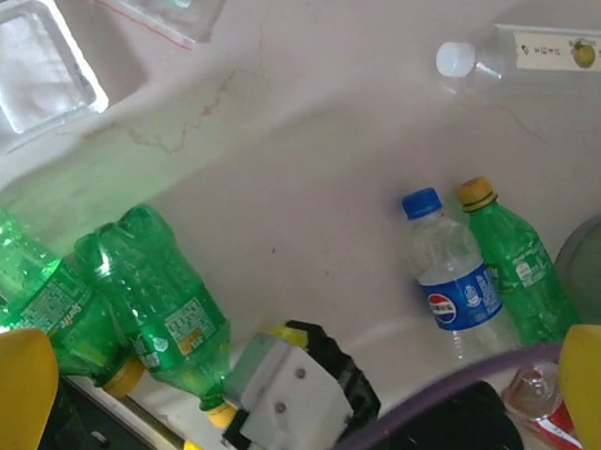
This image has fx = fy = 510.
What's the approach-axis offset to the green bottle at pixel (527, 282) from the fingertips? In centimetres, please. 27 cm.
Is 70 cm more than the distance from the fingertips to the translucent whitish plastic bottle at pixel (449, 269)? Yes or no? Yes
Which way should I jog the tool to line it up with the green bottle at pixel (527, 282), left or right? I'd say right.
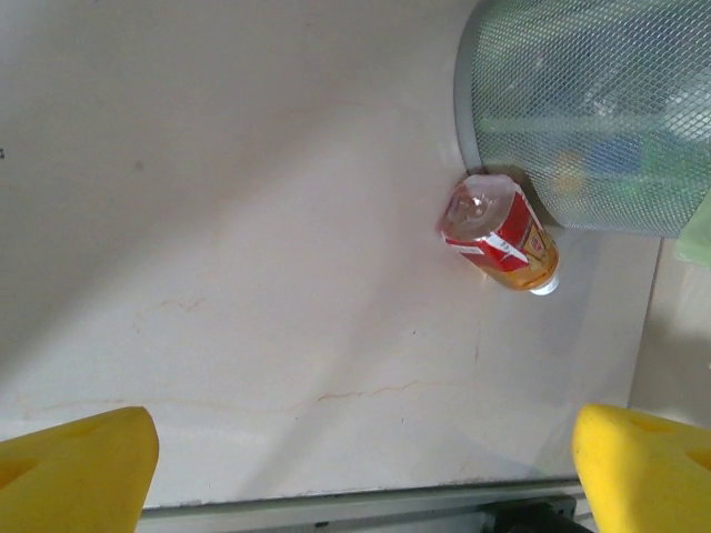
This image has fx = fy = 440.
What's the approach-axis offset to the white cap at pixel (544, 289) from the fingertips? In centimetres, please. 27 cm.
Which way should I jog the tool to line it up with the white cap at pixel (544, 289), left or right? I'd say right.
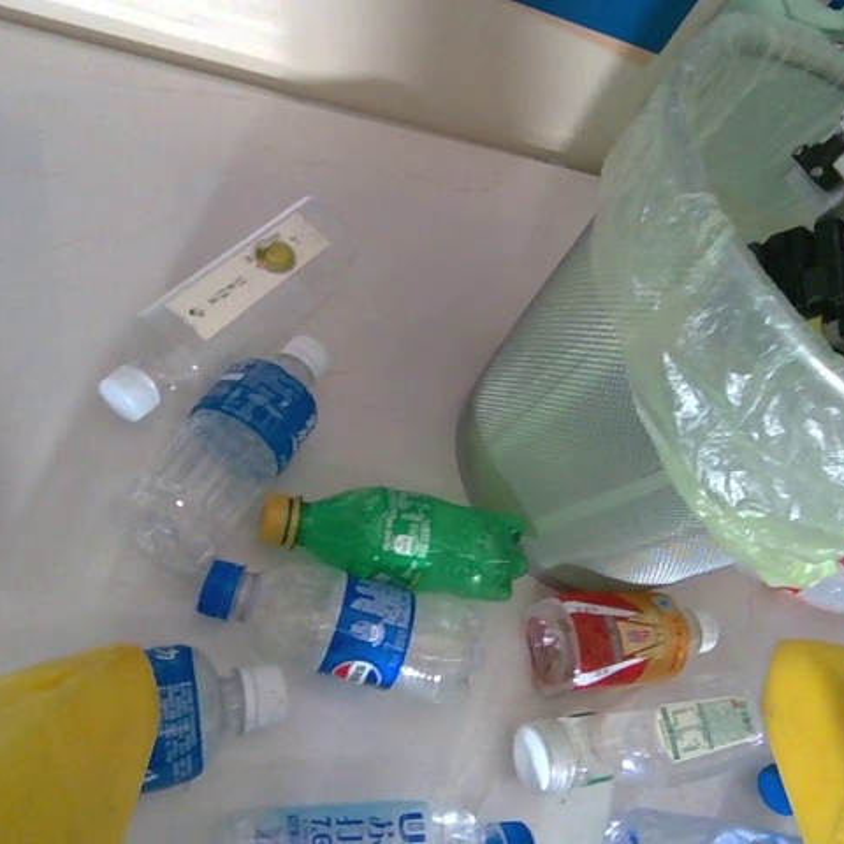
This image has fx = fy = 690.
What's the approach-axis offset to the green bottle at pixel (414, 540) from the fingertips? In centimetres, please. 26 cm.
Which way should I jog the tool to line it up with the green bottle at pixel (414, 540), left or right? I'd say left.
